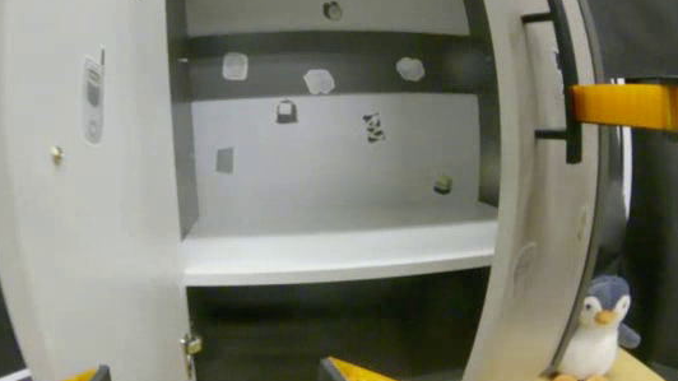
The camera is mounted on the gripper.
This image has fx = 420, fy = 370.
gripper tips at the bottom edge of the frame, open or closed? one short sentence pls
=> The gripper looks open, with its two tips apart.
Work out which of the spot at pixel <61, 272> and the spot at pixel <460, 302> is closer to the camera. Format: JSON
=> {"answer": "spot at pixel <61, 272>"}
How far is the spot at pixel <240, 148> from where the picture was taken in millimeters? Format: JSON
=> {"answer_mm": 622}
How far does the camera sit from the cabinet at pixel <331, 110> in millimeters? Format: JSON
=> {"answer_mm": 640}
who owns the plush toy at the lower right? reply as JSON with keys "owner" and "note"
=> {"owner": null, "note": "Can't tell who owns it from the photo."}
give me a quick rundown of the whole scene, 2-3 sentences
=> A pale cabinet stands open, with a white shelf inside, a dark space below it and several small sticker-like shapes on the back panel and dark band. A penguin plush sits at the lower right, and an orange piece is next to the black door handle at the upper right. Orange and black gripper tips show along the bottom edge.
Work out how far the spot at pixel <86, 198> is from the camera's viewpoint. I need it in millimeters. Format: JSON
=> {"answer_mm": 160}
